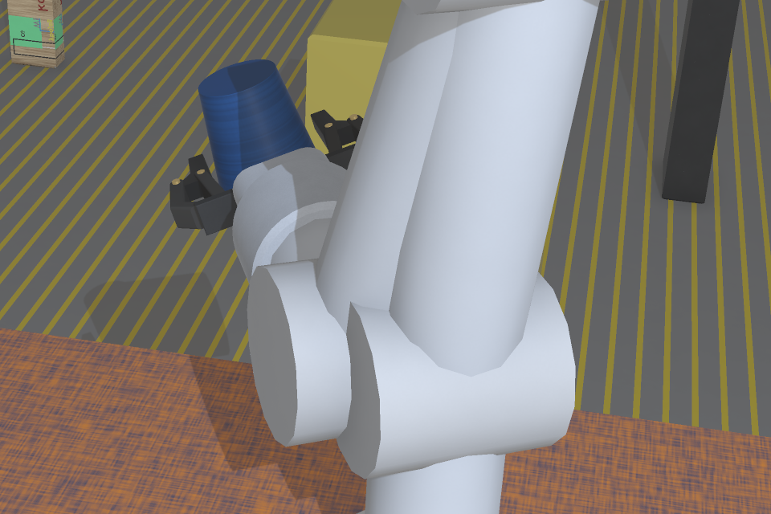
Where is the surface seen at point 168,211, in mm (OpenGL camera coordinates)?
(-353, 74, -2441)

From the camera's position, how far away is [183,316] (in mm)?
2160

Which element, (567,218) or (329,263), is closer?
(329,263)

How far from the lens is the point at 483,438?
2.006ft

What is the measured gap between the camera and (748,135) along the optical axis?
2.830 meters

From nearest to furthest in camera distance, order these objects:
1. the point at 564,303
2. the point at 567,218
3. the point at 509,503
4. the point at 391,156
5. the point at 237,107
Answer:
the point at 391,156
the point at 509,503
the point at 237,107
the point at 564,303
the point at 567,218

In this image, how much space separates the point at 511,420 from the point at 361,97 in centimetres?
99.8

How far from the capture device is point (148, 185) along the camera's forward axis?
8.269 ft

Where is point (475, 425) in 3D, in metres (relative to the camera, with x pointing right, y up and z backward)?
(0.036, -0.068, -0.604)

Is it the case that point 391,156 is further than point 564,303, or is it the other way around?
point 564,303

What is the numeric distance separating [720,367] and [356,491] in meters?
1.415

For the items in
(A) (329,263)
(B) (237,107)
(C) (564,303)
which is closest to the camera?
(A) (329,263)

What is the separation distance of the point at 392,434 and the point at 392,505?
6.2cm

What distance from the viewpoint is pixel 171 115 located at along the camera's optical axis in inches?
109.23

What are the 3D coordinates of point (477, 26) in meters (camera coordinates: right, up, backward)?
(0.031, 0.077, -0.502)

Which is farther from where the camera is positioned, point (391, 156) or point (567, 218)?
point (567, 218)

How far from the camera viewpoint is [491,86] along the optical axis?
1.680 feet

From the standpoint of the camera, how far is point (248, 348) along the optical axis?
209.5 cm

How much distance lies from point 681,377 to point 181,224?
138.1 cm

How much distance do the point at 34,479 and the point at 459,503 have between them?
26.0 centimetres

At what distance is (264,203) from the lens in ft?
2.391

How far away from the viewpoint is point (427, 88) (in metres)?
0.527

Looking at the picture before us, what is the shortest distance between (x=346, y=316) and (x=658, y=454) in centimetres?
28.8
